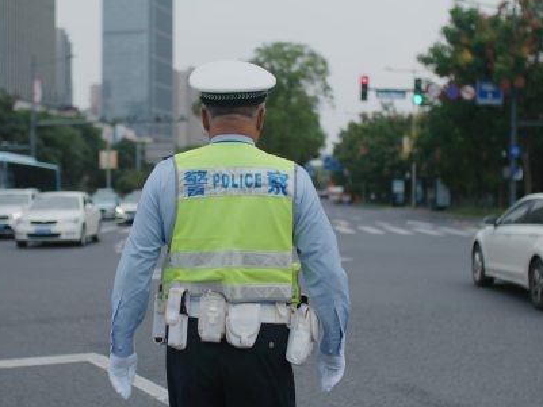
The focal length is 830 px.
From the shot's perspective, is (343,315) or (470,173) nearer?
(343,315)

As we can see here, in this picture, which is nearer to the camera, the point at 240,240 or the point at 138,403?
the point at 240,240

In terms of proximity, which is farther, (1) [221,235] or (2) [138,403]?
(2) [138,403]

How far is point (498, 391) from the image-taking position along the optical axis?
5.97m

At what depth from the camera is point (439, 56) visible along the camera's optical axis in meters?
39.2

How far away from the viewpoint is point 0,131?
67.1m

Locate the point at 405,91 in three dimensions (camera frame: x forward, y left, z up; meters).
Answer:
(32.69, -5.22, 4.38)

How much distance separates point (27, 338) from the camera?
7.91m

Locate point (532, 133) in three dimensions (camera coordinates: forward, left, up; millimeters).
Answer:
(44326, -13708, 3694)

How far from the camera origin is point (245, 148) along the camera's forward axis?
283cm

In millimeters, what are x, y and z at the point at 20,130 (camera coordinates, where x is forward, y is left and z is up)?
(67658, 20694, 6045)

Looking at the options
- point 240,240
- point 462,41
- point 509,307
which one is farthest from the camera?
point 462,41

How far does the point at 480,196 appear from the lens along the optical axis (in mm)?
71072

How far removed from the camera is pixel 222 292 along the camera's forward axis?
2.72 m

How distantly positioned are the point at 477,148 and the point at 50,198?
26863 millimetres

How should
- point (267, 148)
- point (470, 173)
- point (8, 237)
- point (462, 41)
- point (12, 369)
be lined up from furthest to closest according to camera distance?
1. point (267, 148)
2. point (470, 173)
3. point (462, 41)
4. point (8, 237)
5. point (12, 369)

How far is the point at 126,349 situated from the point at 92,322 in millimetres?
6247

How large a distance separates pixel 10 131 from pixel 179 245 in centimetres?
6812

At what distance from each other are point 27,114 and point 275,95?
2287cm

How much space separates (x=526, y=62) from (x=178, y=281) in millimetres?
36908

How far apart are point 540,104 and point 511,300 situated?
31545mm

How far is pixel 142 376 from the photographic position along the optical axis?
6.23 metres

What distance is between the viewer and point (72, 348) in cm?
742
